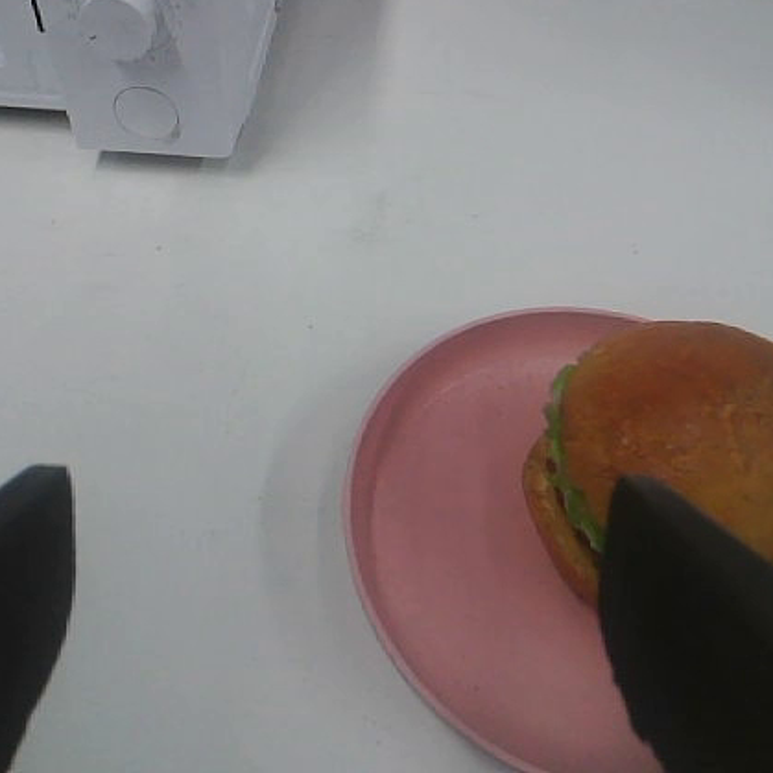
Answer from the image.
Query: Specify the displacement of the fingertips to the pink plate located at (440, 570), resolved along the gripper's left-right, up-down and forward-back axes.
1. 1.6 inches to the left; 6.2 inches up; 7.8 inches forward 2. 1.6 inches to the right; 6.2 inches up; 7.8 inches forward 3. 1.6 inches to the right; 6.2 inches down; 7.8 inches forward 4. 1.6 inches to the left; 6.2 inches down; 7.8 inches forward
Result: 3
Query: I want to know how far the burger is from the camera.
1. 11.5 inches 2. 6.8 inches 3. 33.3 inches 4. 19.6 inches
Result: 1
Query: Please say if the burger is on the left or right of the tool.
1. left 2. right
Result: 2
